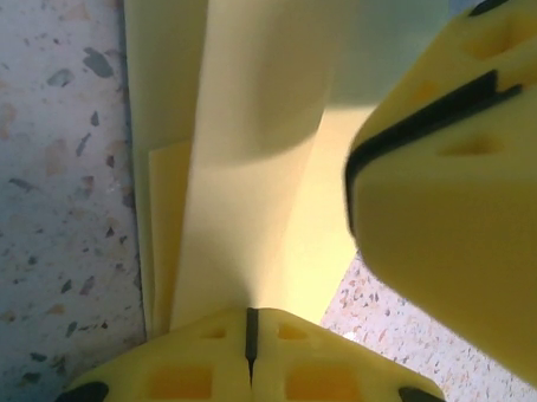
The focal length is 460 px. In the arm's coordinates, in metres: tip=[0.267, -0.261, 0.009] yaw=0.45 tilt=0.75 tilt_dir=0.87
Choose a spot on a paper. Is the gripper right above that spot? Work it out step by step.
Paper: at (270, 59)
Where the gripper would land: (242, 327)
Gap right in the image: about 0.003 m
Gap up in the image: about 0.054 m
Image right, in the arm's axes = (cos(yaw), sin(yaw)) = (cos(0.45), sin(0.45)) = (0.900, 0.435)
Image up, in the arm's axes = (-sin(yaw), cos(yaw)) = (-0.435, 0.900)
Move = gap right * image right + gap up * image up = 0.003 * (0.900, 0.435) + 0.054 * (-0.435, 0.900) = (-0.021, 0.050) m
Goal = tip + move = (0.267, -0.261) + (-0.021, 0.050) = (0.246, -0.211) m
Distance to move = sqrt((-0.021)^2 + 0.050^2) = 0.054 m
Lined up (within 0.02 m)? 0.054 >= 0.02, so no
